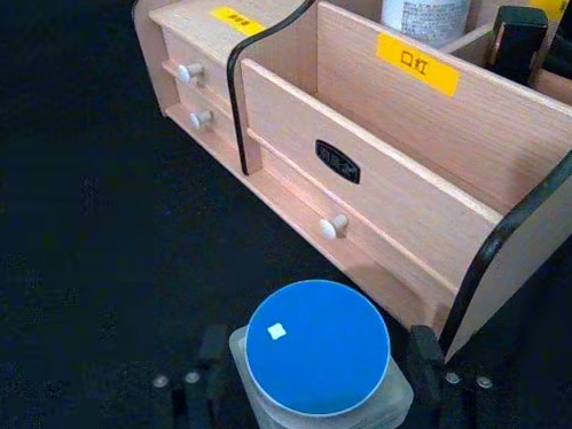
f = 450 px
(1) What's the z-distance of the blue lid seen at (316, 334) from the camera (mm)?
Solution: 169 millimeters.
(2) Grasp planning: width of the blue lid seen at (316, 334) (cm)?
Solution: 5.2 centimeters.
